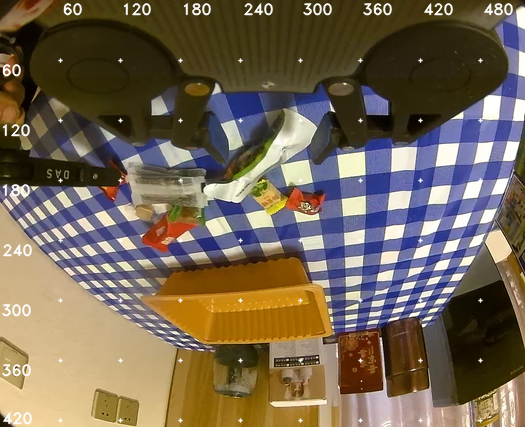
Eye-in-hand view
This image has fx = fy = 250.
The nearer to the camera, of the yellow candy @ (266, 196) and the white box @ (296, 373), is the yellow candy.
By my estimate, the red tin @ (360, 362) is 49.7 cm from the camera.
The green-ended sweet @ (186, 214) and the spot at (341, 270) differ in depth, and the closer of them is the green-ended sweet @ (186, 214).
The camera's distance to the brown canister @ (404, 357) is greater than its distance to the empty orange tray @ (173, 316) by 6.1 cm.
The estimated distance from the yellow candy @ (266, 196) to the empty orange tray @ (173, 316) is 29.4 cm.
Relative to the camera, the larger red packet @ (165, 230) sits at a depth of 27.5 cm.
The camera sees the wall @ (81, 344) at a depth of 42.5 cm.
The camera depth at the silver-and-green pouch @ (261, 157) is 19.3 cm.
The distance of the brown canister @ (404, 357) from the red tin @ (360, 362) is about 11.2 cm.
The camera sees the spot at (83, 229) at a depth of 32.1 cm.
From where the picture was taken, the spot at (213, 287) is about 32.5 cm away.
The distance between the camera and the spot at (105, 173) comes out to 19.3 cm.
